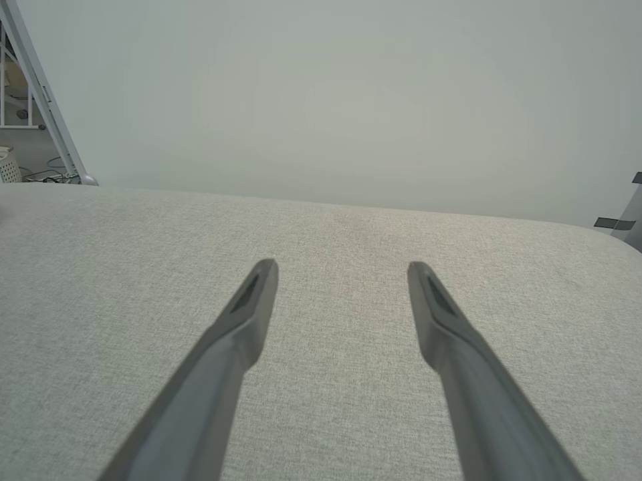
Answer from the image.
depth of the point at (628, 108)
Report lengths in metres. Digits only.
0.460

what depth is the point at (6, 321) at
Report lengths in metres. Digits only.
0.275

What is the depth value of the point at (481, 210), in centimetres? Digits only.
61.6

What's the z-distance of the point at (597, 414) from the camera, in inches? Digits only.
8.3

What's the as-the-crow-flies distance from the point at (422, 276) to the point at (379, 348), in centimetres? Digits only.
17.5

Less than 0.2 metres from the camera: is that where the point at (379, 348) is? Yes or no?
no

